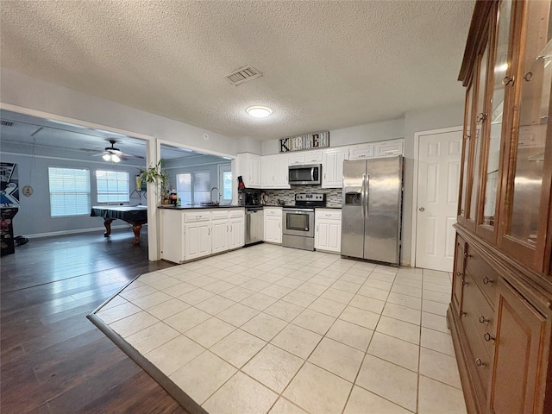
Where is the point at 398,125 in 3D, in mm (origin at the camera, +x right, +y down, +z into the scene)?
(2139, -1429, 3906)

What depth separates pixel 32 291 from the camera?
2.61 meters

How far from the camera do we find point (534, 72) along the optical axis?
0.83 meters

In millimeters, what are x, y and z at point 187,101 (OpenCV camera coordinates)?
(-1269, -1517, 3199)

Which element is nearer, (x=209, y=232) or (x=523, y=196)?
(x=523, y=196)

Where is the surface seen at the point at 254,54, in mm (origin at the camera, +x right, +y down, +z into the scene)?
(-211, -1462, 2141)

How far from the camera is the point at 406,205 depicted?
143 inches

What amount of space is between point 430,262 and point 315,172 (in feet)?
8.50

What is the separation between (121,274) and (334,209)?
12.0 ft

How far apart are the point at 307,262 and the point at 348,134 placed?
103 inches

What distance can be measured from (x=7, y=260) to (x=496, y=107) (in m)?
6.42

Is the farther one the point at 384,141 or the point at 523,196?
the point at 384,141

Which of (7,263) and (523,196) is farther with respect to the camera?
(7,263)

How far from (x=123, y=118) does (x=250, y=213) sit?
2.82m

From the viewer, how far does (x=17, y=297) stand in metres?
2.43

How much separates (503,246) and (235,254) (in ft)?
12.9

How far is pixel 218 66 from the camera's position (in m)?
2.33

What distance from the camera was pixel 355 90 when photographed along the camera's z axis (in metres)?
2.86

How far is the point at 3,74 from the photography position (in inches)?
95.3

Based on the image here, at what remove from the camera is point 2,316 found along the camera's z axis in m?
2.05

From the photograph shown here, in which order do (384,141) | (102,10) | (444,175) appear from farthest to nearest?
1. (384,141)
2. (444,175)
3. (102,10)

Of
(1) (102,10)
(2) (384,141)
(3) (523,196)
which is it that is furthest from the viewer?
(2) (384,141)

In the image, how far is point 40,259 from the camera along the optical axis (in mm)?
3895
